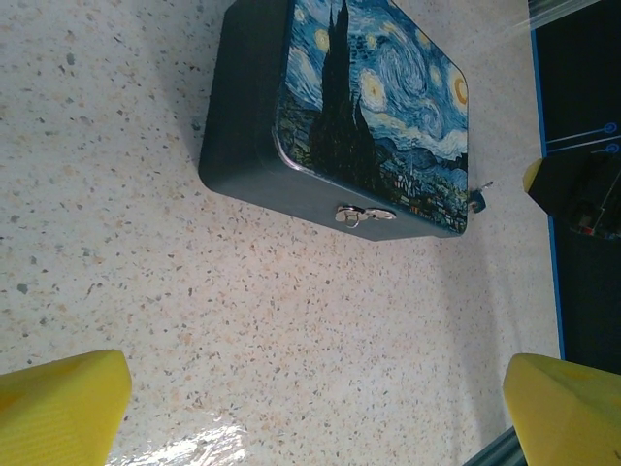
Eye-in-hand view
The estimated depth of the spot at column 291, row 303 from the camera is 25 cm.
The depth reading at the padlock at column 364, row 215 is 23 cm.
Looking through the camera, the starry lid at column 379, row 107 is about 21 cm away.
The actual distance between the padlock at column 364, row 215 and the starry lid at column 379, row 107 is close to 6 cm.
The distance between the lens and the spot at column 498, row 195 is 50 cm.
